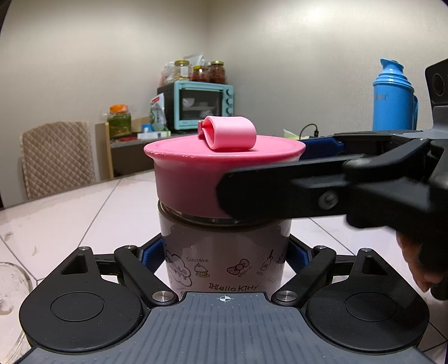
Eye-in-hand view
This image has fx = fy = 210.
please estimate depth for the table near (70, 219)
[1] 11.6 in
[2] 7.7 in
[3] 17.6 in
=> 1
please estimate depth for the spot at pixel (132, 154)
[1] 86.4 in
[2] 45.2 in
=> 2
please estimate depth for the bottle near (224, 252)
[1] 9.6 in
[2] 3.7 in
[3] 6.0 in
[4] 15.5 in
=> 2
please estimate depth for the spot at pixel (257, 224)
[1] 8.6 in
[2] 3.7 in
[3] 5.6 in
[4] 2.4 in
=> 2
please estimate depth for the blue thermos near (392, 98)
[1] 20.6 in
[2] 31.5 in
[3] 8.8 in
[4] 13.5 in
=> 4
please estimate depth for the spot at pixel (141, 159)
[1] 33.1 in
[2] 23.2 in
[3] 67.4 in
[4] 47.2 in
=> 4
